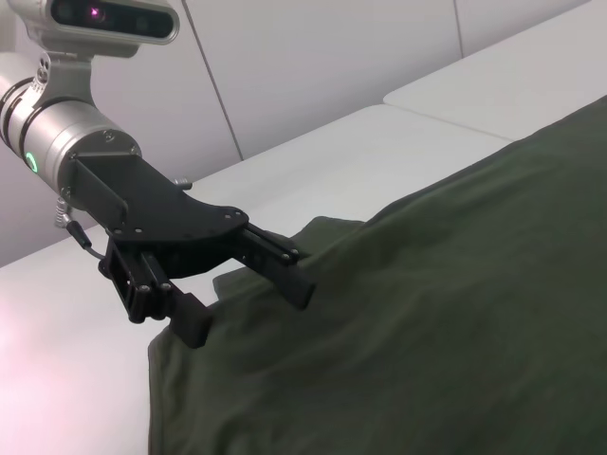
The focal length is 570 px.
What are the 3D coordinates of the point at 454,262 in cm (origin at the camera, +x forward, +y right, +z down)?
(45.3, 11.5, 2.6)

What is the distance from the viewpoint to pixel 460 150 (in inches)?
24.69

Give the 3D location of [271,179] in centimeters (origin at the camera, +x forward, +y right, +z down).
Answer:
(71.5, -4.6, -6.2)

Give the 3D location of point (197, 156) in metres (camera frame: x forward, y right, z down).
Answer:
(0.862, -0.167, -0.109)

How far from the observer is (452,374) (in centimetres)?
35.6

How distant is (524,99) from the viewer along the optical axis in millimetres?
695

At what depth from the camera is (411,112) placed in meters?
0.773

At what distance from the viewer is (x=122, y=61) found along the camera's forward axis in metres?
0.774

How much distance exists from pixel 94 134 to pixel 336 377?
0.722 feet

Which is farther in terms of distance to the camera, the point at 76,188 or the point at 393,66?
the point at 393,66

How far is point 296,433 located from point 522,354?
0.146m

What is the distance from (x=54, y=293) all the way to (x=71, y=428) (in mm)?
233

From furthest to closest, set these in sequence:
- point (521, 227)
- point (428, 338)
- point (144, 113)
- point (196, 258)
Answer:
point (144, 113), point (521, 227), point (428, 338), point (196, 258)

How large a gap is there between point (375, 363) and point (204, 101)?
561 mm

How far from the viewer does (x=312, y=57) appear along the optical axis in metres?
0.849

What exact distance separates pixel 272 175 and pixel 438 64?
1.224 feet

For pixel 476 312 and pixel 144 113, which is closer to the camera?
pixel 476 312

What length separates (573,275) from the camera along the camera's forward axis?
1.319 ft

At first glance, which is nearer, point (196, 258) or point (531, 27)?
point (196, 258)

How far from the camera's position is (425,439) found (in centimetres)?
32.2

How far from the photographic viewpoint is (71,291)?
23.81 inches

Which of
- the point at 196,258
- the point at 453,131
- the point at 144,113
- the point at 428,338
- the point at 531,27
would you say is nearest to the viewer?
the point at 196,258

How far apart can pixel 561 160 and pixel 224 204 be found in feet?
1.217
